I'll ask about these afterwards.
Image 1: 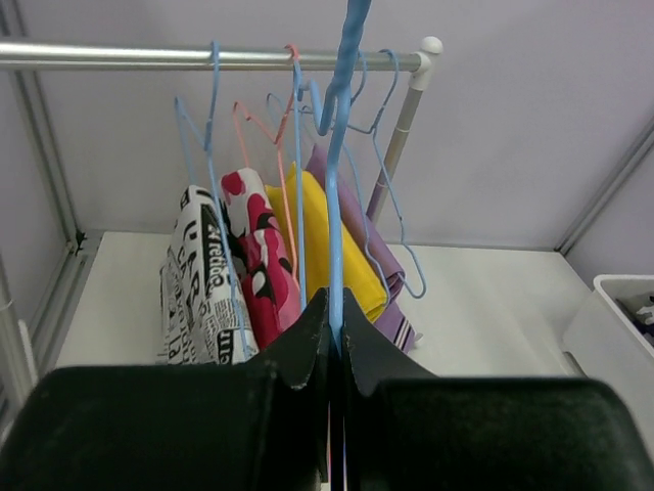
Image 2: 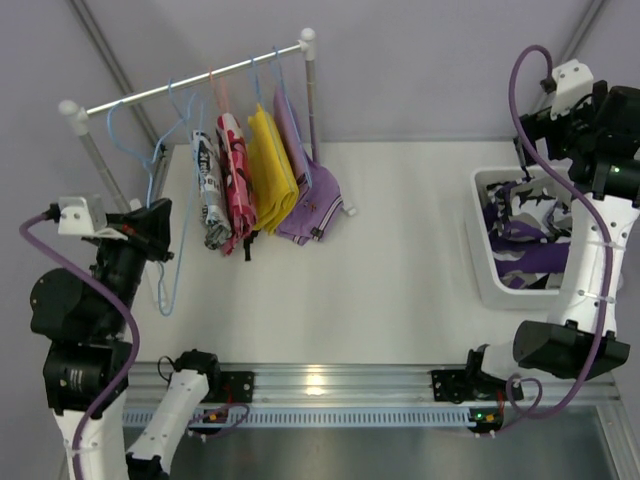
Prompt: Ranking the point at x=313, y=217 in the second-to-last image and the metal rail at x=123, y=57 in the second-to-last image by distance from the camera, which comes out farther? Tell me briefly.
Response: The point at x=313, y=217 in the second-to-last image is further.

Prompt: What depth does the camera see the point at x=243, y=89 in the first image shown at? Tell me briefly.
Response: About 66.0cm from the camera.

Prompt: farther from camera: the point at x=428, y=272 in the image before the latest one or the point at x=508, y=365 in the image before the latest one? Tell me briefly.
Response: It would be the point at x=428, y=272 in the image before the latest one.

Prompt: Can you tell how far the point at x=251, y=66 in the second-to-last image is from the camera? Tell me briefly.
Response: Looks like 35.4cm.

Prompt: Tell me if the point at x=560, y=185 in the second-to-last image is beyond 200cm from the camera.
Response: No.

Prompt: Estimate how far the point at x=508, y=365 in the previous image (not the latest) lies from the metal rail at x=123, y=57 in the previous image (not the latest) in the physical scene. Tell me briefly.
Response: Around 75.2cm, point to point.

